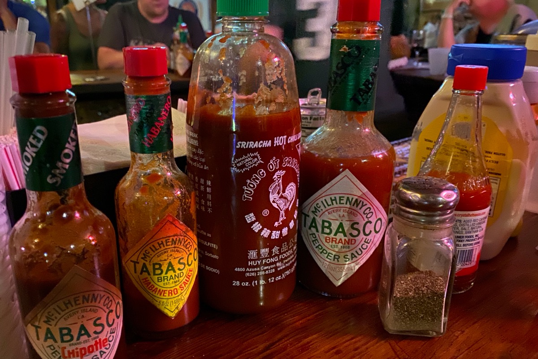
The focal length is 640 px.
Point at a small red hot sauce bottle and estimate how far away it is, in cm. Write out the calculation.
Pixel: (154, 208)
Edge pixels: (145, 49), (163, 335)
Size in pixels = sqrt((163 - 145)^2 + (335 - 49)^2) = 287 px
Actual size: about 16.9 cm
Depth = focal length * actual size / size in pixels = 640 * 16.9 / 287 = 37.7 cm
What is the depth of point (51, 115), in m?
0.318
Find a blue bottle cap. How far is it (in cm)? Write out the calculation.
Pixel: (490, 59)
Edge pixels: (448, 54), (524, 63)
Size in pixels = sqrt((524 - 448)^2 + (63 - 54)^2) = 77 px
Actual size: about 5.6 cm
Depth = focal length * actual size / size in pixels = 640 * 5.6 / 77 = 46.5 cm
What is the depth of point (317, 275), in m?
0.450
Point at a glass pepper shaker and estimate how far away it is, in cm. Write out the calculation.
Pixel: (419, 258)
Edge pixels: (411, 334), (427, 177)
Size in pixels = sqrt((427 - 411)^2 + (334 - 177)^2) = 158 px
Actual size: about 10.0 cm
Depth = focal length * actual size / size in pixels = 640 * 10.0 / 158 = 40.5 cm
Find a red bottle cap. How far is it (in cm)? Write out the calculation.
Pixel: (40, 73)
Edge pixels: (10, 73), (69, 73)
Size in pixels = 69 - 10 = 59 px
Actual size: about 2.8 cm
Depth = focal length * actual size / size in pixels = 640 * 2.8 / 59 = 30.4 cm
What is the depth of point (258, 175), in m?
0.389
